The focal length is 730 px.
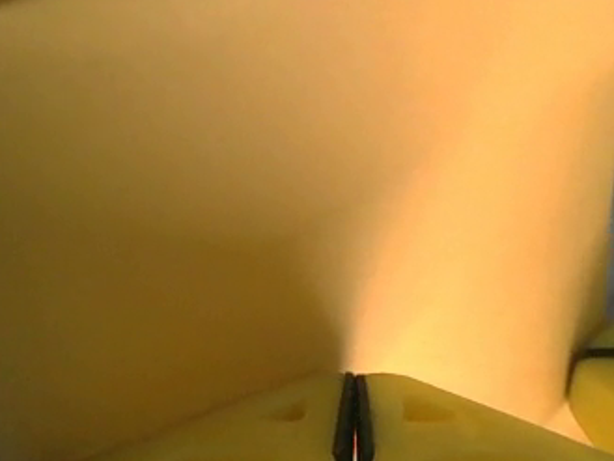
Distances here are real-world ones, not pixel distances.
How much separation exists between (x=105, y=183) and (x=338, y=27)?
0.027m

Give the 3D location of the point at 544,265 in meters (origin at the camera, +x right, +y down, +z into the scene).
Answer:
(0.039, 0.006, 0.120)

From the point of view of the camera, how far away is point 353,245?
0.085 metres

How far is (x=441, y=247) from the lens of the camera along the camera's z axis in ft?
0.321

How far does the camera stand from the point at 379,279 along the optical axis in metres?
0.092

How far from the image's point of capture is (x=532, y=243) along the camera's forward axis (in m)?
0.114

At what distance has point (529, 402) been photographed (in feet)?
0.458

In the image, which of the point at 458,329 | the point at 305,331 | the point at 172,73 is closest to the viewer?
the point at 172,73

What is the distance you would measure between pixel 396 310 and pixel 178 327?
0.034 metres

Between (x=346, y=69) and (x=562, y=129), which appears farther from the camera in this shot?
(x=562, y=129)

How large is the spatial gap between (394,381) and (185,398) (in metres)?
0.024

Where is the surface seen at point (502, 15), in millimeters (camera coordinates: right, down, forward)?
(24, -26, 84)

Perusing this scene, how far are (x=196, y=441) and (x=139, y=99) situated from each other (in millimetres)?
34

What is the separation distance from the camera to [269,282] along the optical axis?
79 mm

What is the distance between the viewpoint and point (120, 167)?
0.063 metres

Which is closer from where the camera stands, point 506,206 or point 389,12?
point 389,12

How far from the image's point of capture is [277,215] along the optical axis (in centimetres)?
7.6

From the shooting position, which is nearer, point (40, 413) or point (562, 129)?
point (40, 413)

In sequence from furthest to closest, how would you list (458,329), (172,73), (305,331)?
1. (458,329)
2. (305,331)
3. (172,73)

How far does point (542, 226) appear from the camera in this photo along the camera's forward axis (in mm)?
114

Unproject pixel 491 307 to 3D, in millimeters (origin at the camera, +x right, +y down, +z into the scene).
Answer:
(29, 12, 114)
